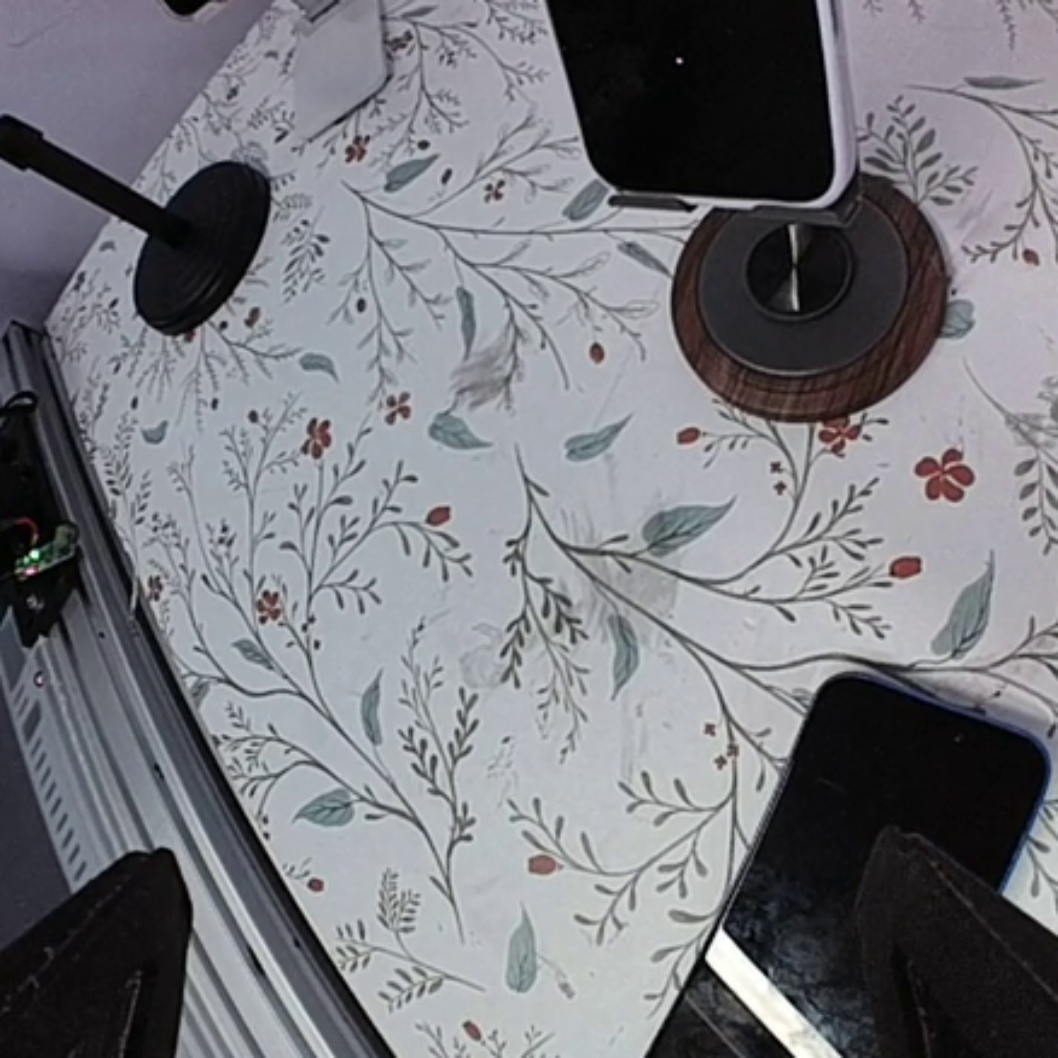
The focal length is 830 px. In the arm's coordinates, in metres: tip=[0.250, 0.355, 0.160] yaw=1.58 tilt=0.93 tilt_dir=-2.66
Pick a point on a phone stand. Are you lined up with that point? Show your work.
Phone stand: pixel (805, 317)
Where the gripper would land if it went straight down: (787, 816)
Error right in the image ~ 0.024 m
Error up in the image ~ 0.146 m
Image right, in the arm's axes = (cos(yaw), sin(yaw)) = (cos(1.58), sin(1.58)) = (-0.009, 1.000)
Image up, in the arm's axes = (-sin(yaw), cos(yaw)) = (-1.000, -0.009)
Move = error right * image right + error up * image up = 0.024 * (-0.009, 1.000) + 0.146 * (-1.000, -0.009) = (-0.146, 0.023) m
Target = tip + move = (0.250, 0.355) + (-0.146, 0.023) = (0.104, 0.378) m
Length of the move = sqrt((-0.146)**2 + 0.023**2) = 0.148 m
Lined up (within 0.02 m)? 0.148 >= 0.02, so no
